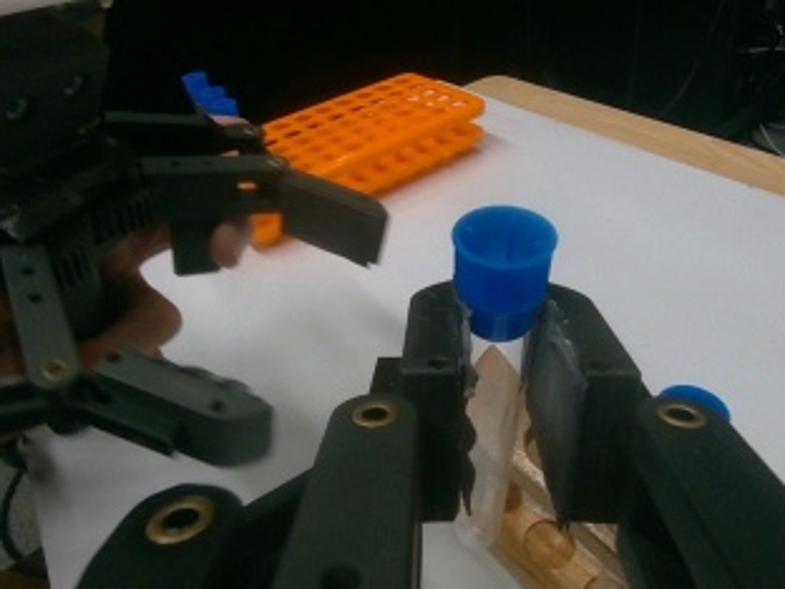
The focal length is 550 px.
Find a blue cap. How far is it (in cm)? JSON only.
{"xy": [504, 237], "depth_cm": 8.2}
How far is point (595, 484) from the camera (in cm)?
7.7
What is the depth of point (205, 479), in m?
0.275
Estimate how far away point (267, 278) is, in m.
0.400
